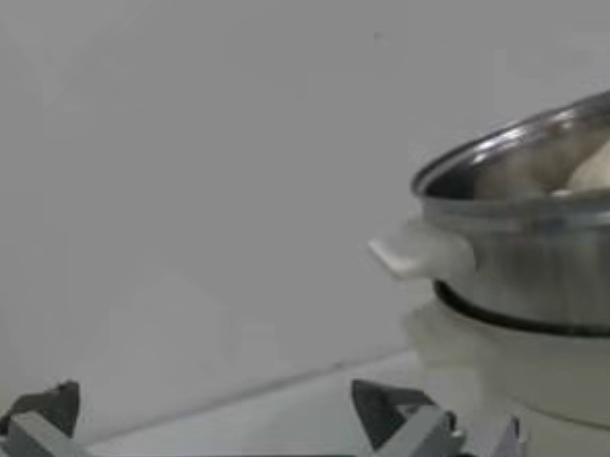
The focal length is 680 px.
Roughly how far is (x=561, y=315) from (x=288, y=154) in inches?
15.67

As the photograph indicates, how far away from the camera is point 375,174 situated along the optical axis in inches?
29.04

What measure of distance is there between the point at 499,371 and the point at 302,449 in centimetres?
26.6

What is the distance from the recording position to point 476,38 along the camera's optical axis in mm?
719

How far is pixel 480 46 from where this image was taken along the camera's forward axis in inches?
28.36

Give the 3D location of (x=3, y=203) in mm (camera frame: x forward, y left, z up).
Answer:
(702, 330, 28)

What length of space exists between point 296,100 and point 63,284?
0.323 meters

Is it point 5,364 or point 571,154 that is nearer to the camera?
point 571,154

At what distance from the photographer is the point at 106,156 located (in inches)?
27.73

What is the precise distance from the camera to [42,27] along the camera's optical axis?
0.672 metres

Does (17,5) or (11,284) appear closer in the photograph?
(17,5)

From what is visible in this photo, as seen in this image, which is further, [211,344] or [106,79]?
[211,344]

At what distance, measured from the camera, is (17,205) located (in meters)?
0.704

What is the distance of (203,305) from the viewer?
29.48 inches

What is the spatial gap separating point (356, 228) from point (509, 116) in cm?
18.7

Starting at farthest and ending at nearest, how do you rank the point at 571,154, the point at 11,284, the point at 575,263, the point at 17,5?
the point at 11,284 > the point at 17,5 > the point at 571,154 > the point at 575,263

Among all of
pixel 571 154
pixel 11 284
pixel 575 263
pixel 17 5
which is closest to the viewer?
pixel 575 263

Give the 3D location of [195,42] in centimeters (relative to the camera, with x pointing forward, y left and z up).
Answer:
(69.1, 11.4, 19.0)

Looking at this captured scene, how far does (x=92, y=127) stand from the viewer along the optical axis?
0.697 m

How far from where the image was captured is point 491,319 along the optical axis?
411mm

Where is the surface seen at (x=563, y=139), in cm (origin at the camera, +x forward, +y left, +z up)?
(57.5, -19.5, 6.9)

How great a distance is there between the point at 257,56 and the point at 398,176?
191 mm

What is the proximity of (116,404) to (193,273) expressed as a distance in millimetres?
182
